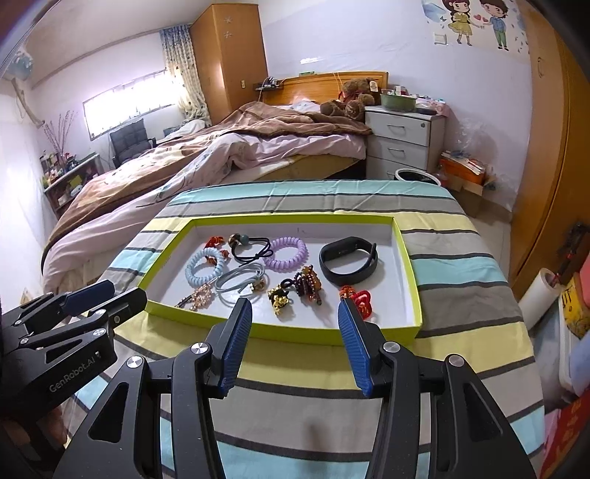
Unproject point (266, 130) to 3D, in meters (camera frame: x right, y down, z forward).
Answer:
(-0.129, -0.573, 1.001)

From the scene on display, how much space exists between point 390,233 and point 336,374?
17.8 centimetres

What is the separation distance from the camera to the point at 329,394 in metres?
0.144

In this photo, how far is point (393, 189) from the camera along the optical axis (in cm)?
37.0

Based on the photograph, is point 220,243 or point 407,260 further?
point 220,243

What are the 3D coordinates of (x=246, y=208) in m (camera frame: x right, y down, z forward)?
(-0.079, -0.067, 0.379)

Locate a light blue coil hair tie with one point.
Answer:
(205,271)

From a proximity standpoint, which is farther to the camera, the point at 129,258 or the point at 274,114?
the point at 274,114

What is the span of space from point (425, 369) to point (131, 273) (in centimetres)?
35.4

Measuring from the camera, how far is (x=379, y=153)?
3.845 ft

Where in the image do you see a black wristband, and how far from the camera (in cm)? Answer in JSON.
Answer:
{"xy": [349, 261], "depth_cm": 24.9}

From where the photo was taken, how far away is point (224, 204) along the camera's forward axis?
0.404 meters

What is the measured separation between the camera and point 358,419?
0.407 feet

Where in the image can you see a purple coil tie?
(285, 254)

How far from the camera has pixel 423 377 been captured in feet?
0.203

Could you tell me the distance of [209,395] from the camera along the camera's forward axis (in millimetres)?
62

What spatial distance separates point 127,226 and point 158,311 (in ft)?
1.765

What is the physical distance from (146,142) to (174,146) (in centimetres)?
104.2

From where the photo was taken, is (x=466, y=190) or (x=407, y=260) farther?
(x=466, y=190)

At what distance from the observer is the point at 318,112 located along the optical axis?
4.121 ft

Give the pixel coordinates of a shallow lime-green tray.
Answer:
[407, 254]
